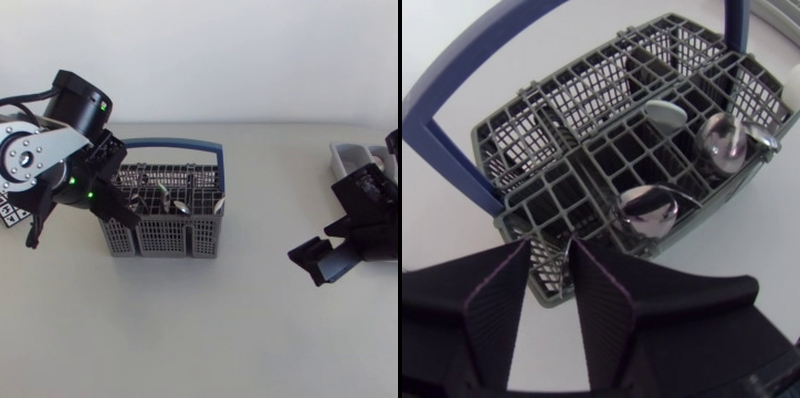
Is the grey basket at <588, 141> nearer the camera than the point at <468, 119>, or is it the reverse? Tell me briefly.

Going with the grey basket at <588, 141>.

From where this photo was taken, how far away is the point at <660, 111> in inches? Answer in a sentence.

I'd estimate 5.0 in.

Does the gap between the lens and the spoons at <649, 208> exceed 7 in?

no

